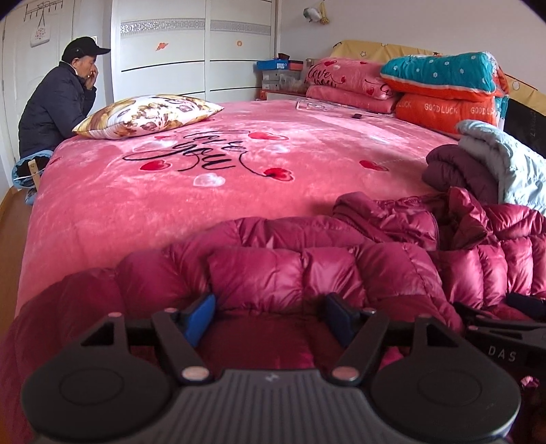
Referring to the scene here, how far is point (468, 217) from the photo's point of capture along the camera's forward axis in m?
0.187

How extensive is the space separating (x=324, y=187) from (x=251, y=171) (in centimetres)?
10.4

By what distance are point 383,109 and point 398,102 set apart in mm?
98

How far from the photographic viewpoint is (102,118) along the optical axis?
1.704 feet

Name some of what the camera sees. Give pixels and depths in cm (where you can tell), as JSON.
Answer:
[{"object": "flowered pillow", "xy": [147, 114], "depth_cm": 50.1}, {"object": "bed", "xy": [143, 205], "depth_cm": 26.4}, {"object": "shiny red puffer jacket", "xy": [290, 270], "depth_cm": 14.7}, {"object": "pink blanket", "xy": [307, 150], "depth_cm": 44.6}, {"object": "person", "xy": [56, 99]}]

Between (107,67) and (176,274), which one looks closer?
(176,274)

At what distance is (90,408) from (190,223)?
0.211 m

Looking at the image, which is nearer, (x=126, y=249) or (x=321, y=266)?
(x=321, y=266)

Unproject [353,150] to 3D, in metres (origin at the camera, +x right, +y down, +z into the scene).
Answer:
(0.169, -0.184, 0.474)

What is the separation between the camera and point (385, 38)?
125.1cm

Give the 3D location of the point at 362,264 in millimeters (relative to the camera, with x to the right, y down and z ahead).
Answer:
(59, 15, 155)

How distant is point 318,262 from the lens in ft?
0.495

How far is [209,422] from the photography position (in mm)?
44

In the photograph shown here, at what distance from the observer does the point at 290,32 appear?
1.797 meters

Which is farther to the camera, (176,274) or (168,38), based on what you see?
(168,38)

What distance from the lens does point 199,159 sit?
38.7cm

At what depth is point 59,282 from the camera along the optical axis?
0.130 metres

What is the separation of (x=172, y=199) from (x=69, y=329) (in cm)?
19.8
